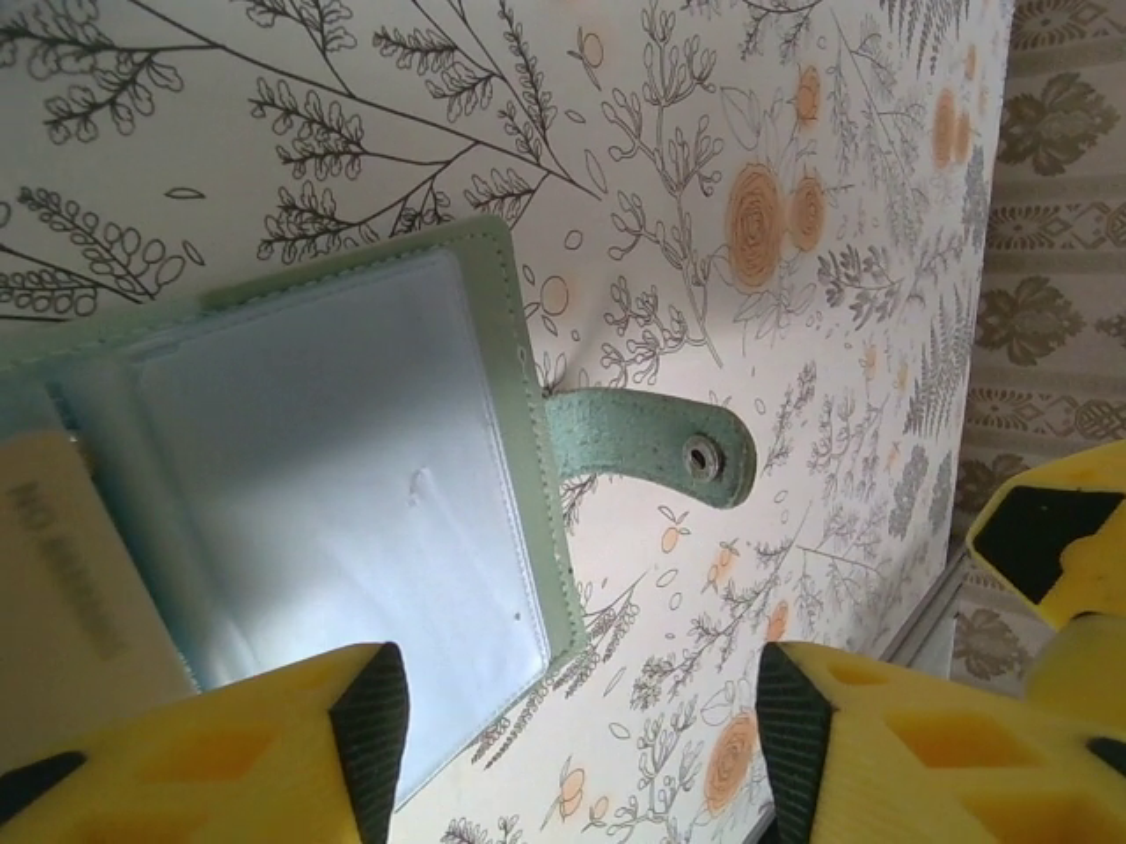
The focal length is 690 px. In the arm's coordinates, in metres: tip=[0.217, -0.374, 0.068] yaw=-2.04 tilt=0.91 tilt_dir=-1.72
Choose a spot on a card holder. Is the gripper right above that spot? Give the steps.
Card holder: pixel (352, 475)
Spot straight below the gripper: (381, 584)
Offset right in the picture ~ -0.001 m
Offset up in the picture ~ 0.021 m
Picture right, in the arm's axes = (cos(yaw), sin(yaw)) = (cos(-2.04), sin(-2.04)) = (-0.452, -0.892)
Picture up, in the arm's axes = (-sin(yaw), cos(yaw)) = (0.892, -0.452)
Move = offset right * picture right + offset up * picture up = -0.001 * (-0.452, -0.892) + 0.021 * (0.892, -0.452) = (0.019, -0.009) m
New position = tip + move = (0.217, -0.374) + (0.019, -0.009) = (0.236, -0.383) m
Distance to move = sqrt(0.019**2 + (-0.009)**2) = 0.021 m
Lined up (within 0.02 m)? 0.021 >= 0.02, so no
